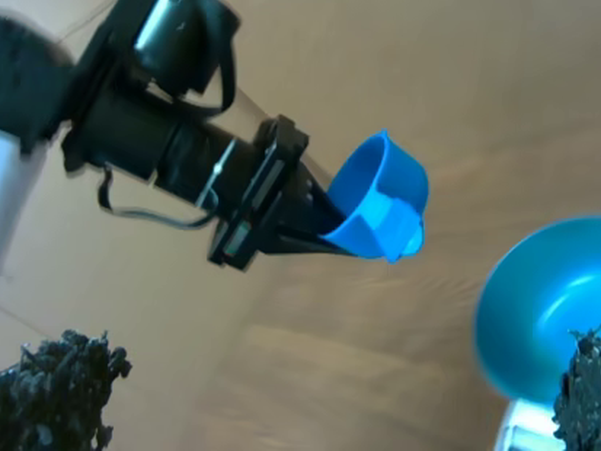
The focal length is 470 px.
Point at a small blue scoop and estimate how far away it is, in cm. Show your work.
Pixel: (380, 189)
Edge pixels: (370, 258), (385, 132)
Span in pixels = √((385 − 370)² + (258 − 132)²) = 127 px
True span ≈ 8.8 cm
Distance from the camera = focal length × true span / span in pixels = 470 × 8.8 / 127 = 32.6 cm
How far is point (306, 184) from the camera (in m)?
0.339
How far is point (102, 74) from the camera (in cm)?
28.5
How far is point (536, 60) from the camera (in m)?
0.605
